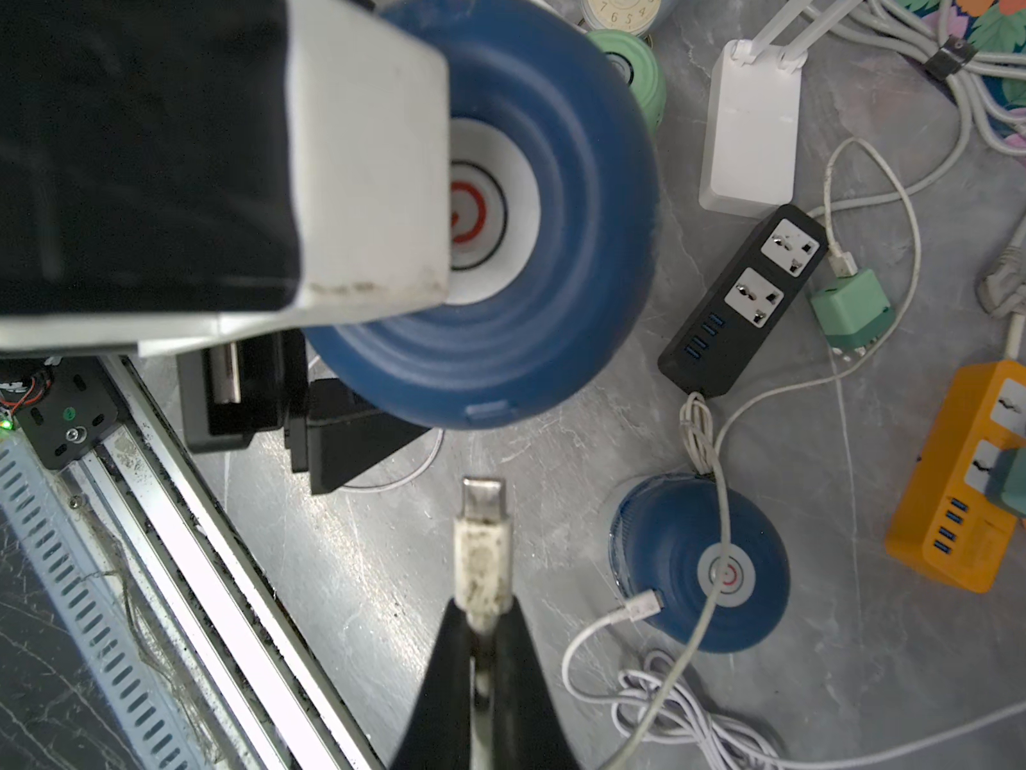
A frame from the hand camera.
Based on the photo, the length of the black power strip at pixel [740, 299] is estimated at 16.3 centimeters.
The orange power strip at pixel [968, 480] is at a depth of 30.7 centimeters.
